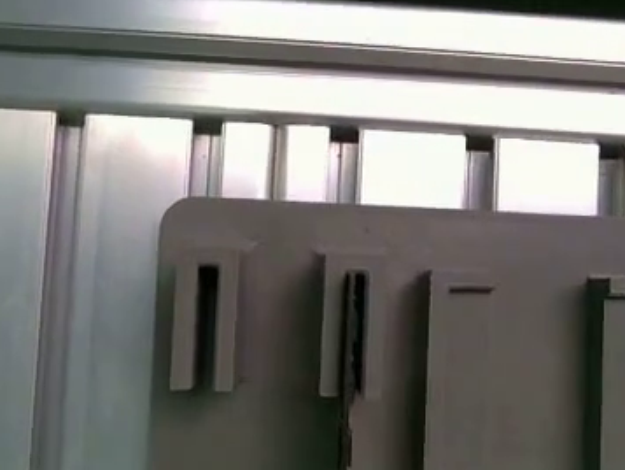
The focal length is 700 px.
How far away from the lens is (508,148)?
0.20 metres

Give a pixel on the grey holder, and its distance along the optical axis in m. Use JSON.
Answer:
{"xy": [263, 463], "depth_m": 0.188}

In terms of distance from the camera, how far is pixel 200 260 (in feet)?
0.55

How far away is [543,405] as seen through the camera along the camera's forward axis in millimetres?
192

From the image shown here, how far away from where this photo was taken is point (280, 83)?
0.20 meters

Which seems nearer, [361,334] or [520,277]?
[361,334]

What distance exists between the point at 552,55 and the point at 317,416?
0.12 m

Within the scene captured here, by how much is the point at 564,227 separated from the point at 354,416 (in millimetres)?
79

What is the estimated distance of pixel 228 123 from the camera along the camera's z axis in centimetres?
20.0

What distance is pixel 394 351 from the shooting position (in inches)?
7.49

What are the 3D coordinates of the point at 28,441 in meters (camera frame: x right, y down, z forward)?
(-0.079, 0.058, 0.190)

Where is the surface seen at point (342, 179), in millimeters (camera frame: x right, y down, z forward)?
(9, -16, 202)

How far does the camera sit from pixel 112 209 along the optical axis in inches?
7.69

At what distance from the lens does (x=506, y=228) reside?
7.67 inches

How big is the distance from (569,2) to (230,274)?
3.423 ft

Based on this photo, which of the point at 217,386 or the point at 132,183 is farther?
the point at 132,183

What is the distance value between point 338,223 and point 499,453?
0.253 ft
